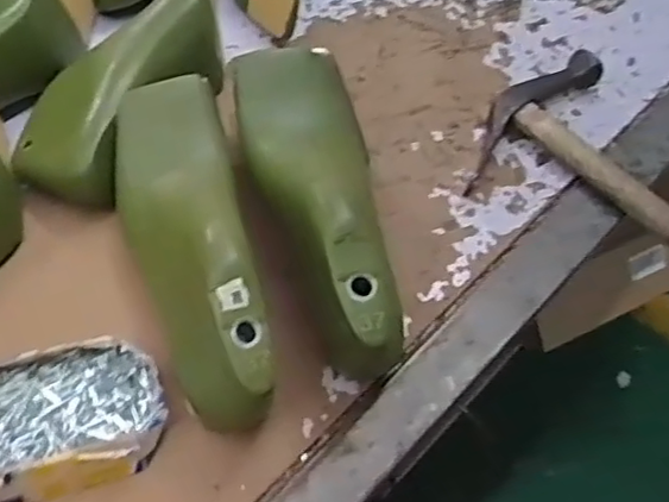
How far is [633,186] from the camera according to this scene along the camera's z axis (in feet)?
1.758

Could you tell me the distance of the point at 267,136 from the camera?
19.71 inches

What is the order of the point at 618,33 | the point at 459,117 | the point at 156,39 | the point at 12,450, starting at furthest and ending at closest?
the point at 618,33, the point at 459,117, the point at 156,39, the point at 12,450

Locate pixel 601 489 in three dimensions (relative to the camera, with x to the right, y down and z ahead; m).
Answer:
(0.382, 0.343, 1.144)

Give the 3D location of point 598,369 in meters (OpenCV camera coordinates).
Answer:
(0.434, 0.195, 1.308)

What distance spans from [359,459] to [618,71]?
39.5 centimetres

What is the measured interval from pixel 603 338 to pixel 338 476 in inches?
37.79

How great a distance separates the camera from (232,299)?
38.1cm

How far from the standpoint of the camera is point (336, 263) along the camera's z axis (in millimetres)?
401

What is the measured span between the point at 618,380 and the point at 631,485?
8.04 inches

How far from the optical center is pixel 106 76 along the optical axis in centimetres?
50.7

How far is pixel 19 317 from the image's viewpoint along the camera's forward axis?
0.468 m

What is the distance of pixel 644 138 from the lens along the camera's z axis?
595mm

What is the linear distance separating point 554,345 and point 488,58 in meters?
0.364

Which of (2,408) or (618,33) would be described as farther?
(618,33)

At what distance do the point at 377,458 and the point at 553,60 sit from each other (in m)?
0.362

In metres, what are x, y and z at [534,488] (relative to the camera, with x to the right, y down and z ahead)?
(0.292, 0.351, 1.163)

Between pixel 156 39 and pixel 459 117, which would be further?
pixel 459 117

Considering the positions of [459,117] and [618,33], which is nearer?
[459,117]

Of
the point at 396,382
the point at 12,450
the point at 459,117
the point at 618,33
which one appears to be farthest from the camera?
the point at 618,33

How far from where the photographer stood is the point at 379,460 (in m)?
0.441

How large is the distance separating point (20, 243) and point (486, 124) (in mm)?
352

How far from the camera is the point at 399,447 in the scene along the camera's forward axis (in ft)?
1.460
